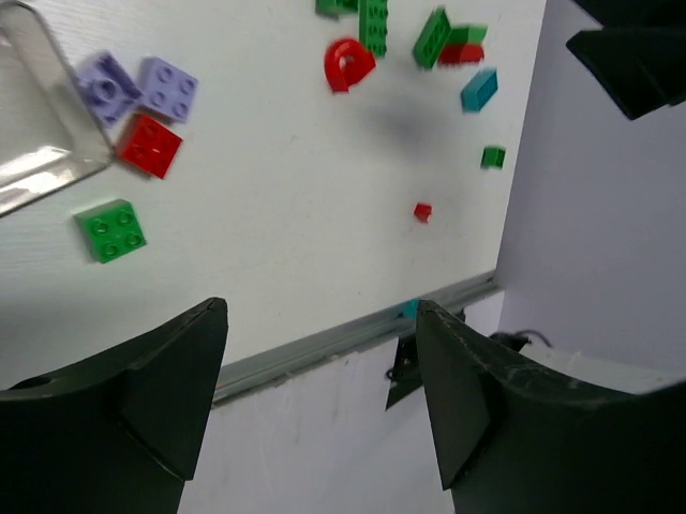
Tell me if the green brick at (109, 230) is up or down from the red brick at (150, 145) in this photo. down
Left or right: in which direction does the green brick at (109, 230) need to move to be horizontally centred, with the camera kept still? right
Suppose the fingers open to 6.3 centimetres. Is the green brick at (109, 230) too wide to slip between them? no
If we moved the red brick at (150, 145) instead of the camera, which way sideways would it need to go to be horizontally centred in the photo? right
